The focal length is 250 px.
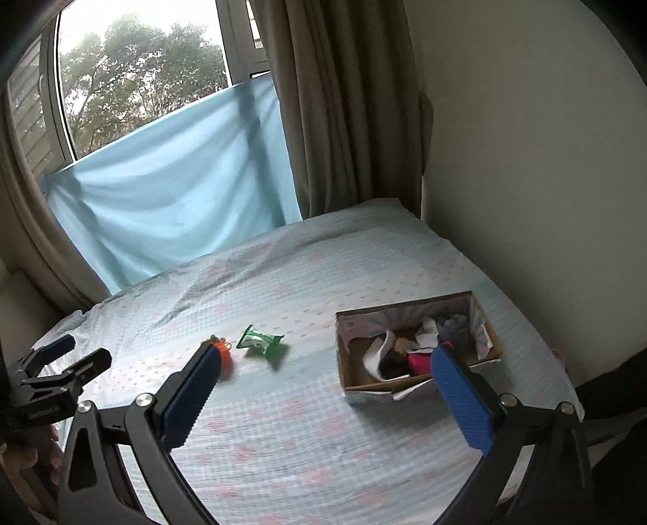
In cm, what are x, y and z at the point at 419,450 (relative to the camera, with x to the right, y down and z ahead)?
(17.6, 32.1, 34.9)

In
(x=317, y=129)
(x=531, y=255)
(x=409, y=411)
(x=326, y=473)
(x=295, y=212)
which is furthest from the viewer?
(x=295, y=212)

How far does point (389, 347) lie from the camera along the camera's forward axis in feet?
1.54

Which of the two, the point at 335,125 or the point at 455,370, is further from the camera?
the point at 335,125

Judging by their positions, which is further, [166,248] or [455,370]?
[166,248]

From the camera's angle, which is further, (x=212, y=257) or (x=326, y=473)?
(x=212, y=257)

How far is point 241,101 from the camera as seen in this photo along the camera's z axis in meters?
0.77

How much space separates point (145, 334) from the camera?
2.165 ft

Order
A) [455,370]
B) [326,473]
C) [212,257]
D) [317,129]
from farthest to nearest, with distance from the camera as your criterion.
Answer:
[212,257] > [317,129] > [326,473] > [455,370]

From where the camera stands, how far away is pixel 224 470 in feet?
1.19

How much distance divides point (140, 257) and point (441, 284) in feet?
4.20

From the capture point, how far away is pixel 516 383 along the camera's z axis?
0.38 m

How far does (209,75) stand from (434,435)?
1326 millimetres

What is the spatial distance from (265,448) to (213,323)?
0.39 m

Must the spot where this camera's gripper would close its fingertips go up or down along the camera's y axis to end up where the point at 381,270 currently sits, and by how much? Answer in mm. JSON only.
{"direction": "up", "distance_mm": 51}

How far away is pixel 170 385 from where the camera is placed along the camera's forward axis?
7.3cm

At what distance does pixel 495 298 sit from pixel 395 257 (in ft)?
1.07

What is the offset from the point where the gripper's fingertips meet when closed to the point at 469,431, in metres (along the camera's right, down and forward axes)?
(0.054, 0.023, -0.061)

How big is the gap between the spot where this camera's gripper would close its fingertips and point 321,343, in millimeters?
460

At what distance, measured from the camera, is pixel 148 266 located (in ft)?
3.38

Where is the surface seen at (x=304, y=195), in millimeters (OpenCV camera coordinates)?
(-77, -317, 955)

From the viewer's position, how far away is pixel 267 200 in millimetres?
1078

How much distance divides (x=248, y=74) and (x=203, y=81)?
0.614ft

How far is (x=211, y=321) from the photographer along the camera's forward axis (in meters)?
0.67

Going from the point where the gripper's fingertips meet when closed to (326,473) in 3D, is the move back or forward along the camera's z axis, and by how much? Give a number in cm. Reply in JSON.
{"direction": "forward", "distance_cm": 21.9}

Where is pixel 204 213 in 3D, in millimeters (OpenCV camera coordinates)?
(-539, -279, 1004)

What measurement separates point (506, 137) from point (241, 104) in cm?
94.0
